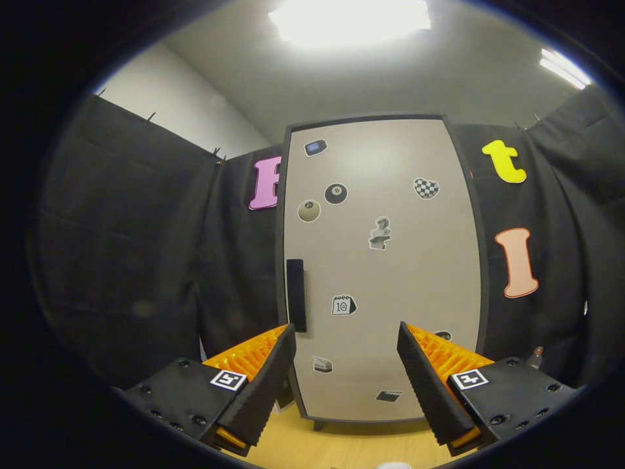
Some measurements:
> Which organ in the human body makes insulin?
The pancreas
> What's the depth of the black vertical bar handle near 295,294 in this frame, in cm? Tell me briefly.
Looks like 34.9 cm.
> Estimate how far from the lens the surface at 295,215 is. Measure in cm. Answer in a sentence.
It's about 40.3 cm away.
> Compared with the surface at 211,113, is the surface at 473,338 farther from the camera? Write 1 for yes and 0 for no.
0
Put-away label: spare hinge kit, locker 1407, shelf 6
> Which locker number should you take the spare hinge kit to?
Locker 1407
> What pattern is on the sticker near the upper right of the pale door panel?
It has a black-and-white checkered pattern.
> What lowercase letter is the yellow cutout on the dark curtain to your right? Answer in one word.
t
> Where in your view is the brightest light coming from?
It comes from a glaring, overexposed ceiling light at the top of the view.
